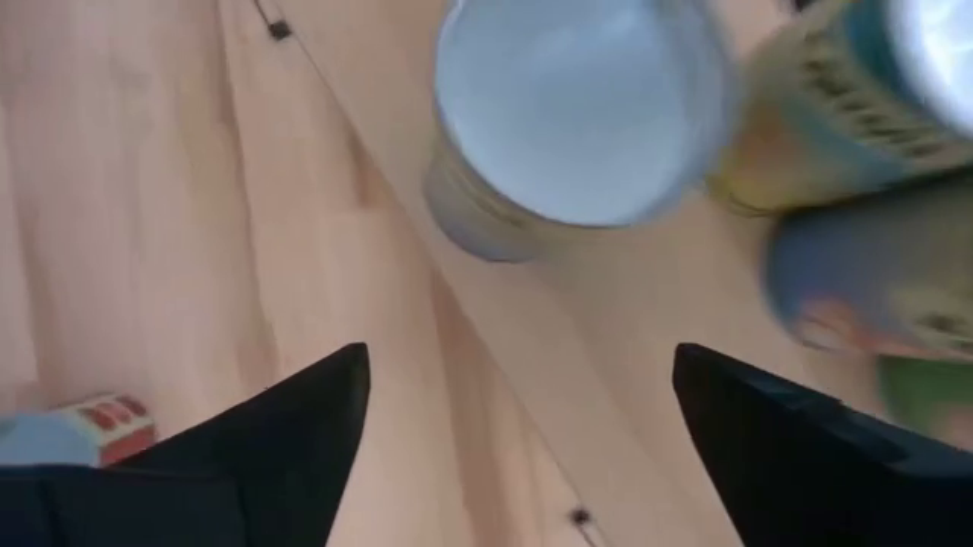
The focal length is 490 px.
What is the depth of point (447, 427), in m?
0.343
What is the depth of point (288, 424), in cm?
7.0
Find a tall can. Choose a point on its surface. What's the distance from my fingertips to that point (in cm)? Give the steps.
Where the fingertips would meet: at (531, 359), depth ~ 10.9 cm
Tall can: at (870, 257), depth ~ 16.7 cm
Forward = object depth - fingertip depth = 16.7 - 10.9 = 5.8 cm
Right of the fingertips ~ 12.2 cm
Down from the fingertips ~ -2.5 cm
Distance = sqrt(forward**2 + right**2 + down**2) = sqrt(5.8**2 + 12.2**2 + (-2.5)**2) = 13.7 cm
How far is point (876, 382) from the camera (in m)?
0.213
